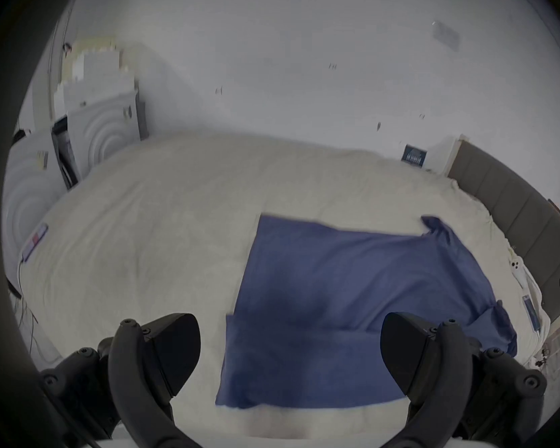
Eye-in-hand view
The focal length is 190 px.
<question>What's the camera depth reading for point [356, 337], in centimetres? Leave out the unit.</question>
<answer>24.7</answer>
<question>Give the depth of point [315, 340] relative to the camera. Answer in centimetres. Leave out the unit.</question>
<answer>24.5</answer>
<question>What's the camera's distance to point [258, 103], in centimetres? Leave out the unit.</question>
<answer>97.2</answer>
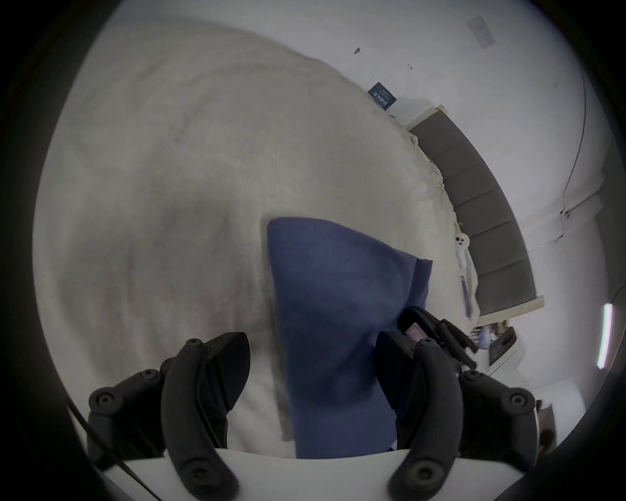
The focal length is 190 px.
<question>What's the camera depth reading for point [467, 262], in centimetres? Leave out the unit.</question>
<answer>56.1</answer>
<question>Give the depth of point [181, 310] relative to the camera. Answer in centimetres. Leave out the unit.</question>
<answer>8.0</answer>
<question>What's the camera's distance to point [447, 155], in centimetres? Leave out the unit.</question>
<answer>70.5</answer>
